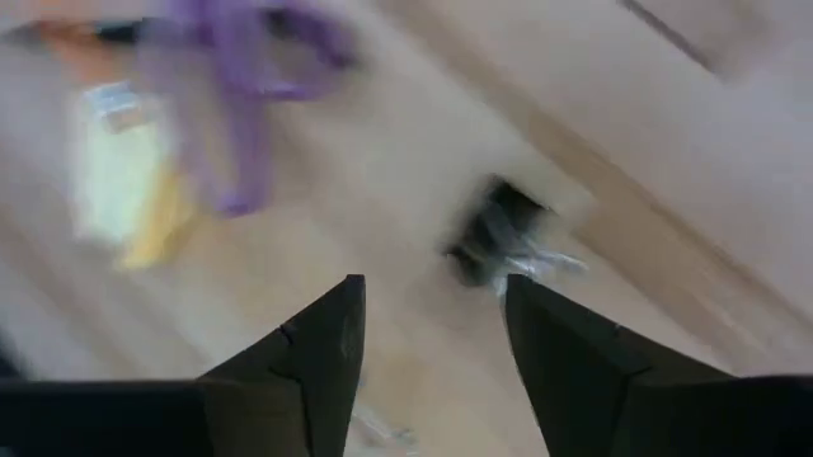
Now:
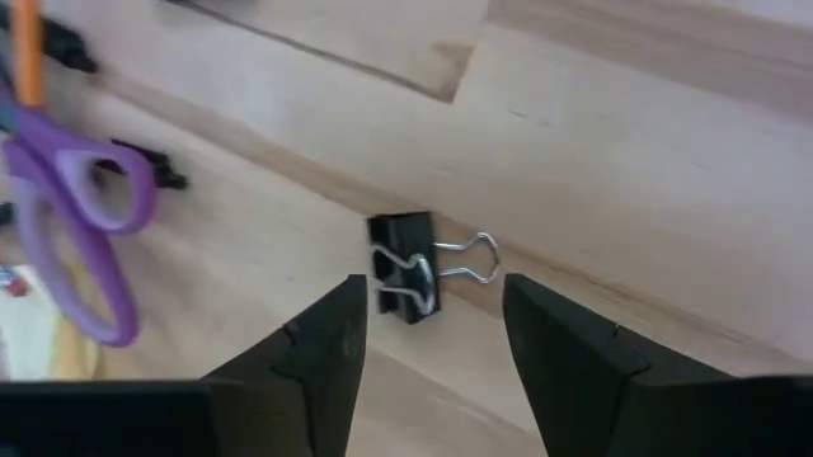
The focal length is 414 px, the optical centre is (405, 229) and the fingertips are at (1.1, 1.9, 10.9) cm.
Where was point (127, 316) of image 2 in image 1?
[251, 191]
